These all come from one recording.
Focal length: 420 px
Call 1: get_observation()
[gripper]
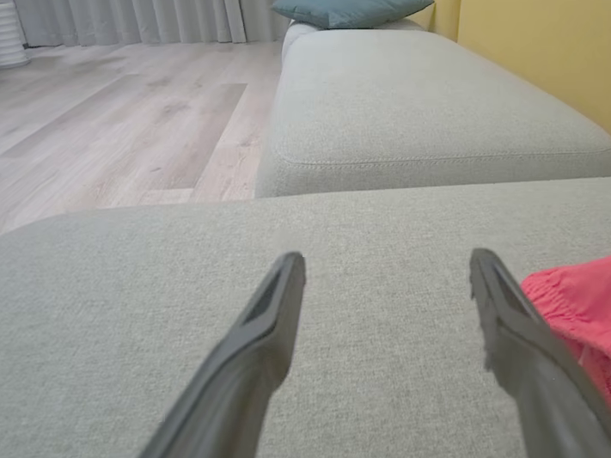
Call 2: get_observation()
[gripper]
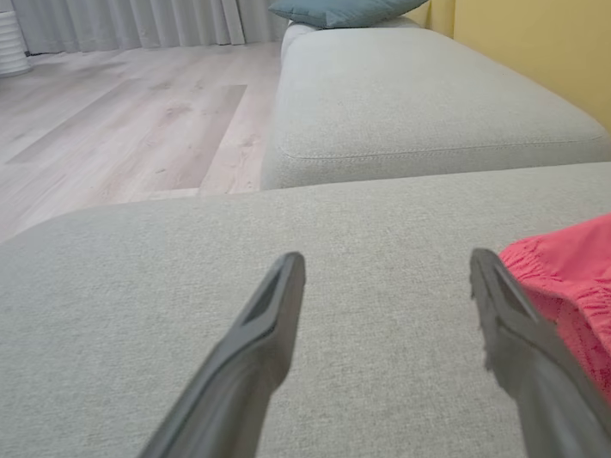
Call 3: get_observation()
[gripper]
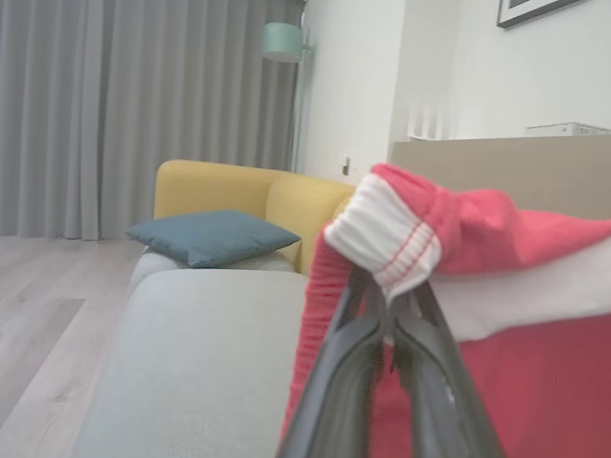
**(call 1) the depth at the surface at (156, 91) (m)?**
Approximately 2.24m.

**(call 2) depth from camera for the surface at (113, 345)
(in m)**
0.27m from the camera.

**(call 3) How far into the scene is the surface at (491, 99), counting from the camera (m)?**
The surface at (491, 99) sits about 1.53m away.

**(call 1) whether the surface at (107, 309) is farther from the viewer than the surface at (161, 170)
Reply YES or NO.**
NO

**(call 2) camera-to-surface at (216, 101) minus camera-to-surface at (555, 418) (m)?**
I'd say 2.02m.

